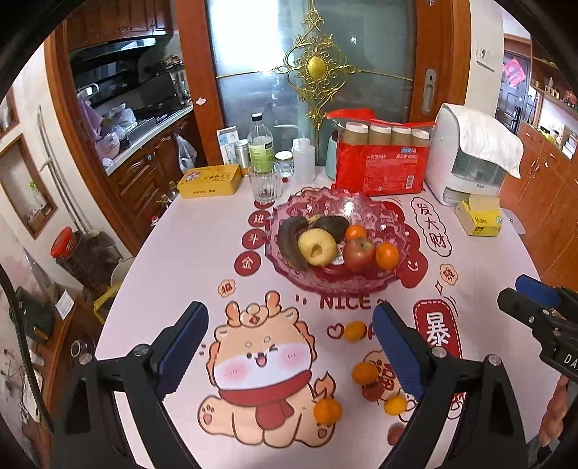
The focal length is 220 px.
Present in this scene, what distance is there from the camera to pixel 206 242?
49.2 centimetres

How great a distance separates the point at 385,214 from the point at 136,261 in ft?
1.953

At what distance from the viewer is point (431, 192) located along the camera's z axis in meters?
0.582

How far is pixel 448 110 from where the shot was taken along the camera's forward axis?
386 millimetres

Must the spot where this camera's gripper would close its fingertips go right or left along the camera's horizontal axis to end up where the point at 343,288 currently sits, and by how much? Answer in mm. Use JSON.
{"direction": "right", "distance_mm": 88}

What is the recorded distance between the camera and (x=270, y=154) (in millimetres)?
599

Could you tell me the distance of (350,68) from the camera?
466 mm

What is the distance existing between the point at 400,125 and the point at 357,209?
0.266 metres

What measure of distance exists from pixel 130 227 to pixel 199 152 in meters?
1.101

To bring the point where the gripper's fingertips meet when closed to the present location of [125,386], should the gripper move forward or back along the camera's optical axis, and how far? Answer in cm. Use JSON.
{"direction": "back", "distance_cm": 8.3}

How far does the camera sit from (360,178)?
518 millimetres

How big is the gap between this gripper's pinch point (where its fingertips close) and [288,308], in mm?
256

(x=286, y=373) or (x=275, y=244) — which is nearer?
(x=286, y=373)

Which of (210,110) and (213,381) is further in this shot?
(210,110)

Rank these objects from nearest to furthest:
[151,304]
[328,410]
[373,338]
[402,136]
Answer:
1. [328,410]
2. [373,338]
3. [151,304]
4. [402,136]

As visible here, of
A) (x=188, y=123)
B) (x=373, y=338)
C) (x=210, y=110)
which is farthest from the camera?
(x=188, y=123)

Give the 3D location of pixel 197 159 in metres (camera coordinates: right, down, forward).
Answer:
(-0.822, -0.774, 1.795)

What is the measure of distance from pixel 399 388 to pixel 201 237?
0.514 m

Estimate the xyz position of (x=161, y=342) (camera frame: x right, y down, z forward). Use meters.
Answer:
(-0.051, 0.040, 0.073)

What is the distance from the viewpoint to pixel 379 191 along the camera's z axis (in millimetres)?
550

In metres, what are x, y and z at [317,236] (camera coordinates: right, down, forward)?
(0.053, -0.015, 0.392)

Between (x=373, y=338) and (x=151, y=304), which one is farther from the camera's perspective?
(x=151, y=304)

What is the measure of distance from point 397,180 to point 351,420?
559 millimetres

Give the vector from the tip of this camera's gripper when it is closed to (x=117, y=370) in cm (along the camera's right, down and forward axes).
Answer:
(-6.3, 1.2, -7.7)

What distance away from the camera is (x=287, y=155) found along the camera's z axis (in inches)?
24.24

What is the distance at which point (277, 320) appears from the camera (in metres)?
0.360

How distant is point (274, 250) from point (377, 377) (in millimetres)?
263
